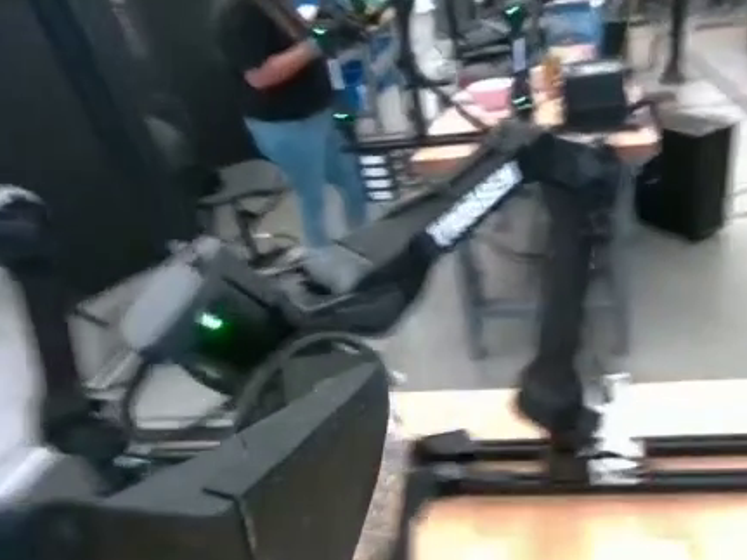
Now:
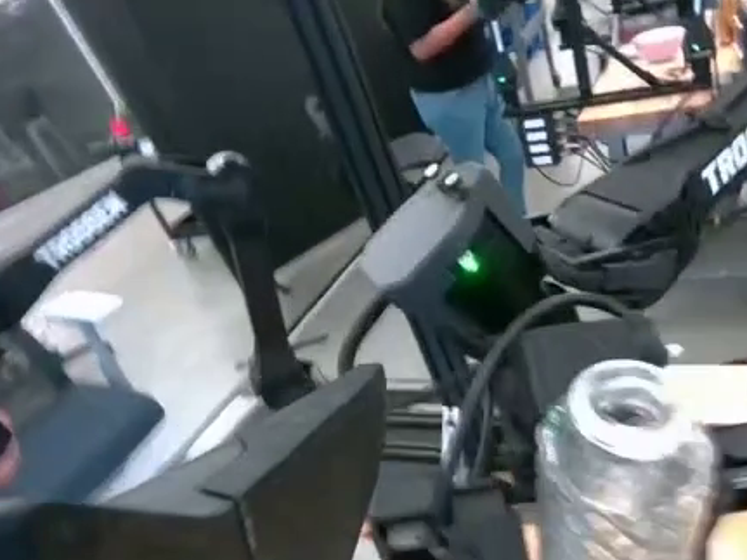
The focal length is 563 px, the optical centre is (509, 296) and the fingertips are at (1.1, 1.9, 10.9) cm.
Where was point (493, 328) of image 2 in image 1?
[244, 367]
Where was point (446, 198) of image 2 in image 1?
[189, 271]
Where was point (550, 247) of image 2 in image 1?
[292, 298]
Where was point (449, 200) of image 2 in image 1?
[192, 273]
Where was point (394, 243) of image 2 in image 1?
[144, 310]
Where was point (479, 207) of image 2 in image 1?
[216, 277]
